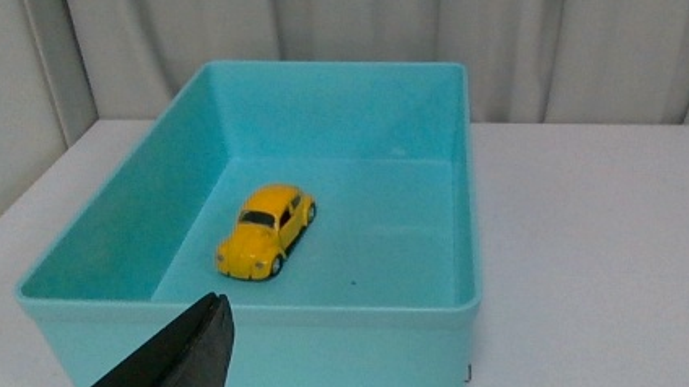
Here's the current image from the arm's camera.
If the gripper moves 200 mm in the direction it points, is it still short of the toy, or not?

yes

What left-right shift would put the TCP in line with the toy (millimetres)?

Measured sideways from the fingers, the position of the toy is 123 mm left.

